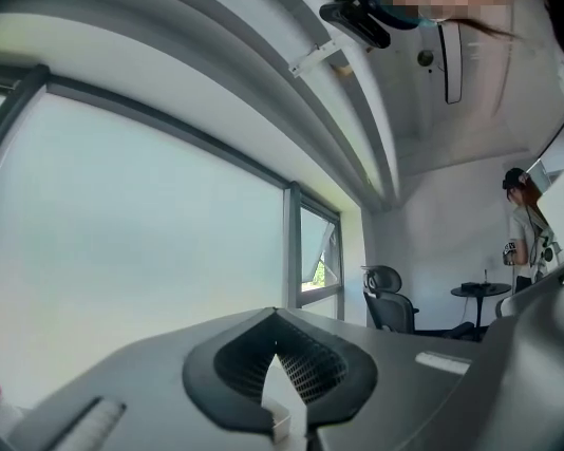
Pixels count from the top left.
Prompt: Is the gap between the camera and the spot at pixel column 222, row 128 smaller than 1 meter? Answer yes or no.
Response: yes

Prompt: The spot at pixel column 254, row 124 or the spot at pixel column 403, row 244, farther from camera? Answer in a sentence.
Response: Comparing the spot at pixel column 403, row 244 and the spot at pixel column 254, row 124, the more distant object is the spot at pixel column 403, row 244.

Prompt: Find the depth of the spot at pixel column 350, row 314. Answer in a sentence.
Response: From the lens, the spot at pixel column 350, row 314 is about 1.52 meters away.

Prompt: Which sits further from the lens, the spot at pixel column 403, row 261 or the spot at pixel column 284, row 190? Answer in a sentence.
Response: In this photo, of the spot at pixel column 284, row 190 and the spot at pixel column 403, row 261, the more distant one is the spot at pixel column 403, row 261.

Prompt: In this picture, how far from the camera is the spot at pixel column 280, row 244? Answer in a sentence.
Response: The picture puts the spot at pixel column 280, row 244 at a depth of 1.13 meters.

